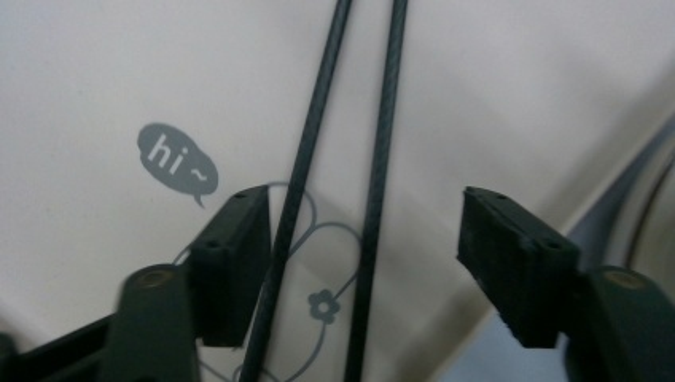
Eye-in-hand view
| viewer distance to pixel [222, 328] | 6.9cm |
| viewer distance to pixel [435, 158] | 12.0cm |
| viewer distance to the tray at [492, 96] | 11.9cm |
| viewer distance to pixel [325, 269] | 12.1cm |
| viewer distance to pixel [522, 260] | 6.9cm |
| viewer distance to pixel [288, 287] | 12.2cm |
